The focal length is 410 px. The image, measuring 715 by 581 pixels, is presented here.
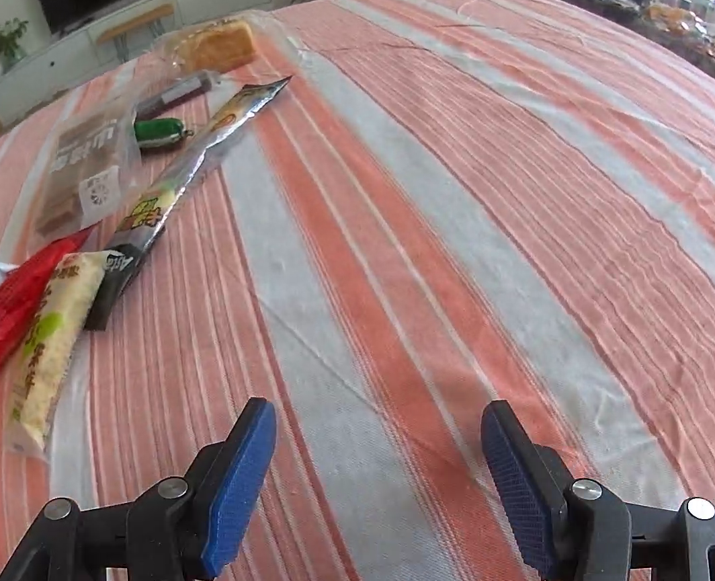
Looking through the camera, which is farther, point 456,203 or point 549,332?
point 456,203

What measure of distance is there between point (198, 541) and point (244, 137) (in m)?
0.240

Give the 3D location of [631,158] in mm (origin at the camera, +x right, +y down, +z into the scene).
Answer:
(164, -81, 202)

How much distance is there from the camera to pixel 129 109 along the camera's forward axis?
0.235 meters

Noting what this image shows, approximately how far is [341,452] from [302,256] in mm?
86

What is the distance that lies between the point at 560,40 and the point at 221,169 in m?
0.356

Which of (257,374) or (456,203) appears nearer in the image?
(257,374)

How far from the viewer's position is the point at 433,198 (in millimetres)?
191

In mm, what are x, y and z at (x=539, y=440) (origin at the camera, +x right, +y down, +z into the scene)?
(58, 48, 117)

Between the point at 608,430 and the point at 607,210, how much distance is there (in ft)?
0.373

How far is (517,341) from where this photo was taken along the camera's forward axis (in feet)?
0.460

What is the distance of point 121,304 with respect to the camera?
173 mm

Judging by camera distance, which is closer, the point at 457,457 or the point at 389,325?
the point at 457,457

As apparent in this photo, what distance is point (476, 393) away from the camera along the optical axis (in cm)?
13.0

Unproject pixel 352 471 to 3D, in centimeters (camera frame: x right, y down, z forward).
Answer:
(-0.2, 5.6, 11.9)

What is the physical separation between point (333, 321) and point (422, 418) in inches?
1.96

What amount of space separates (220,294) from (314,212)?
59mm

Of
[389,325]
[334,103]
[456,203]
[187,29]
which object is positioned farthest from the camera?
[187,29]

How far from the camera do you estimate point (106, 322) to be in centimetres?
15.3

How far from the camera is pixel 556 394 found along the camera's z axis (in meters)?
0.126

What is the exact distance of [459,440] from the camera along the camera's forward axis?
12.2 cm

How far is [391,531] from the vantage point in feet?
0.349

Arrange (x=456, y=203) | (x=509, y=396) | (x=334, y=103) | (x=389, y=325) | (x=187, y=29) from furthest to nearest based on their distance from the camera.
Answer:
(x=187, y=29), (x=334, y=103), (x=456, y=203), (x=389, y=325), (x=509, y=396)
